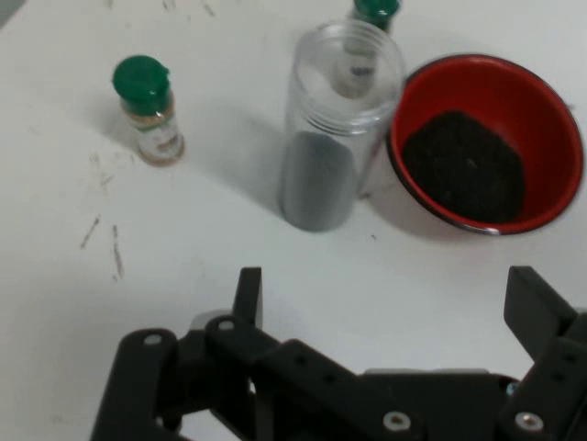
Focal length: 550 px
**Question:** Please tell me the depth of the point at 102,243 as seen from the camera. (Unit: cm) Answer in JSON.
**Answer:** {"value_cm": 43.9}

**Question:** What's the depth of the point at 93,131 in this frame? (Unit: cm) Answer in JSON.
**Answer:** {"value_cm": 47.3}

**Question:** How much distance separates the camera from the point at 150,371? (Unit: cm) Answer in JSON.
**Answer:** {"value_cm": 11.7}

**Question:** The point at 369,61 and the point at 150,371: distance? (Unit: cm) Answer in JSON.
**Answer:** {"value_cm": 23.8}

